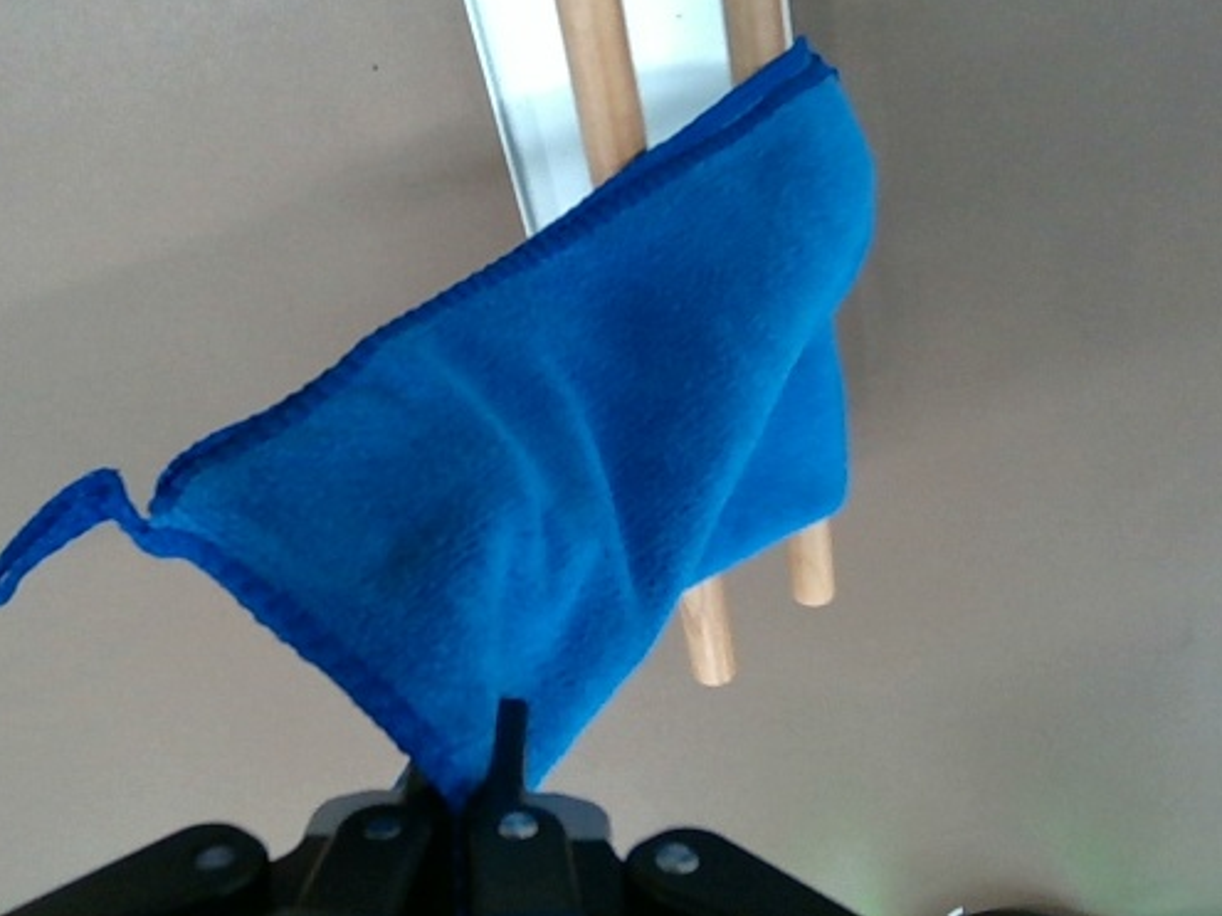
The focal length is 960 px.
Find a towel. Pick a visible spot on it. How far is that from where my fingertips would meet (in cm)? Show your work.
Where the fingertips would meet: at (473, 792), depth ~ 16.4 cm
Towel: at (472, 519), depth ~ 14.6 cm
Ahead = object depth - fingertip depth = 14.6 - 16.4 = -1.8 cm
Right of the fingertips ~ 0.1 cm
Down from the fingertips ~ -4.9 cm
Total distance = sqrt(ahead**2 + right**2 + down**2) = sqrt((-1.8)**2 + 0.1**2 + (-4.9)**2) = 5.2 cm
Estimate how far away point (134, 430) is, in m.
0.412
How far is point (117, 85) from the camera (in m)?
0.342
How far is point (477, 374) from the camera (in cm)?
16.0
